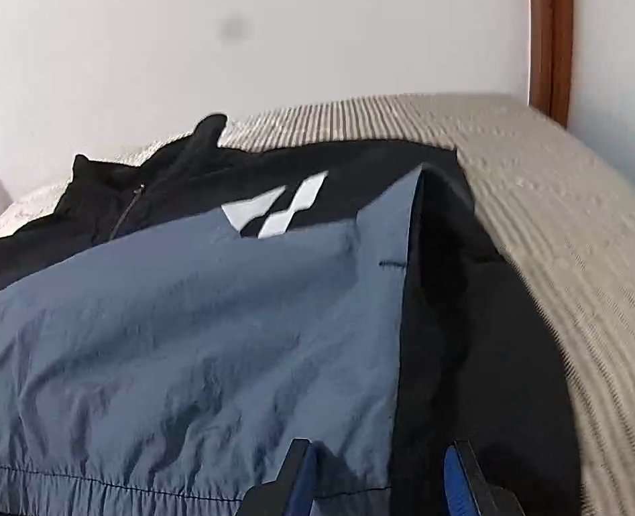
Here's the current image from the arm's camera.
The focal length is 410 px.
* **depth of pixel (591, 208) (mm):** 278
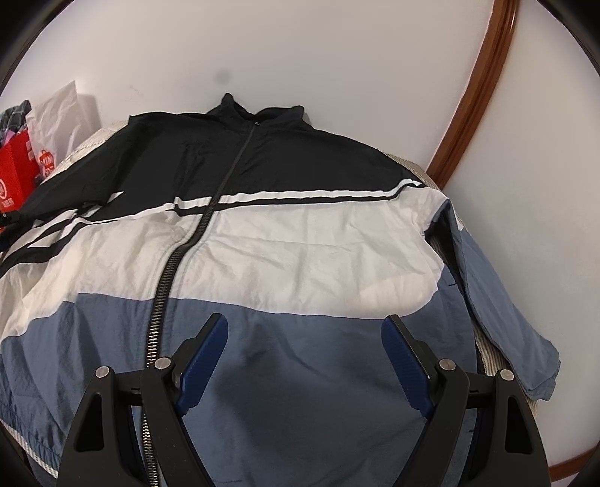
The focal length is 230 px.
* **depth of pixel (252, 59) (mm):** 362
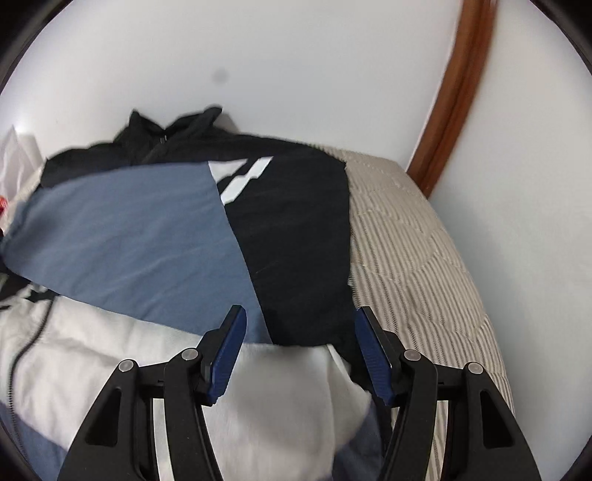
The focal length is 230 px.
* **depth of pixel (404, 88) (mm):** 307
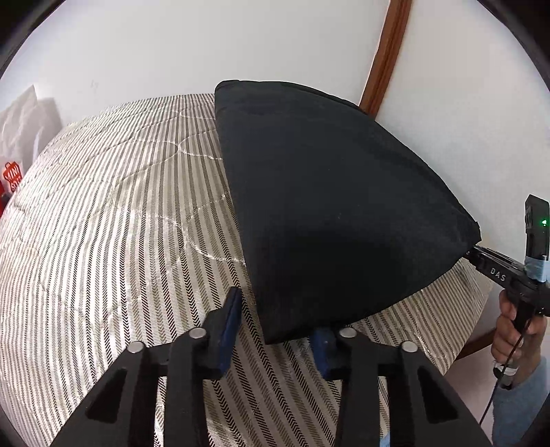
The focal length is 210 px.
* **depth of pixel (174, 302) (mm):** 123
